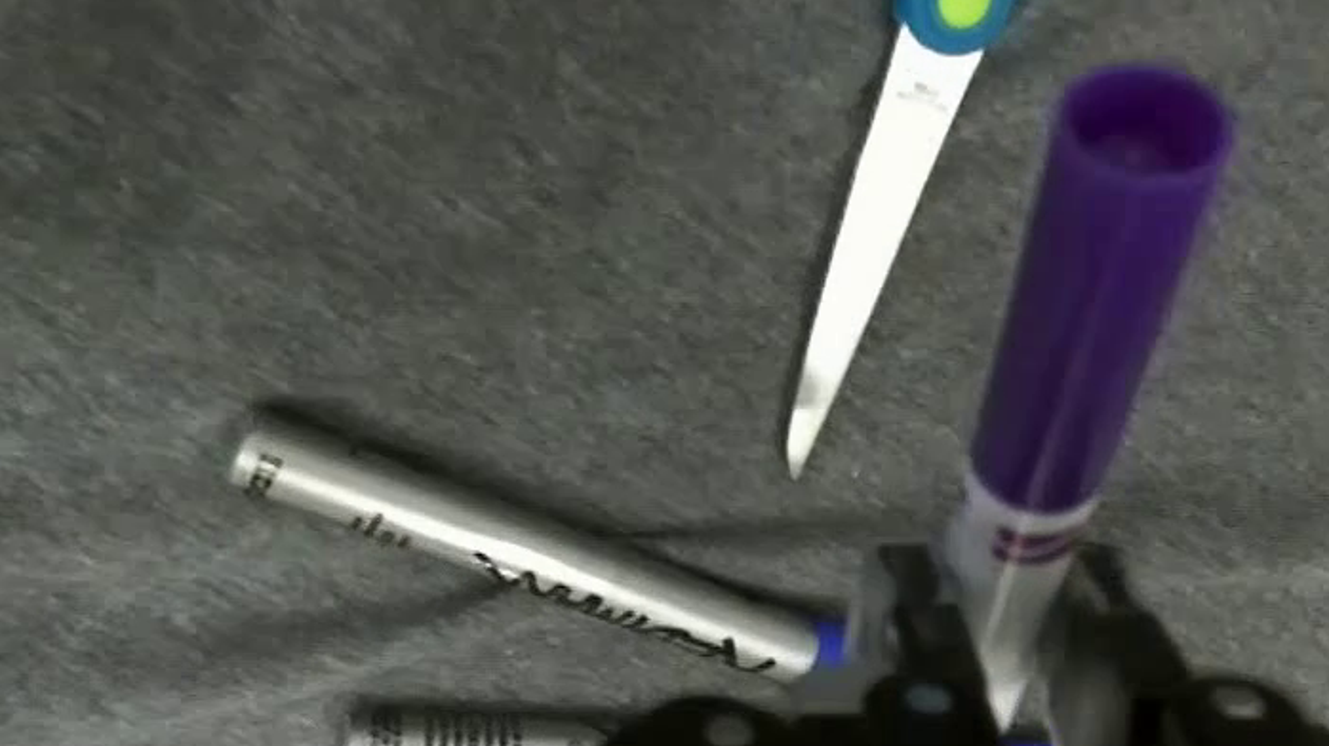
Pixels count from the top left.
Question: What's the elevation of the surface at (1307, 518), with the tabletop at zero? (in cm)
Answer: 0.0 cm.

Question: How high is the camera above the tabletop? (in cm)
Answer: 24.1 cm.

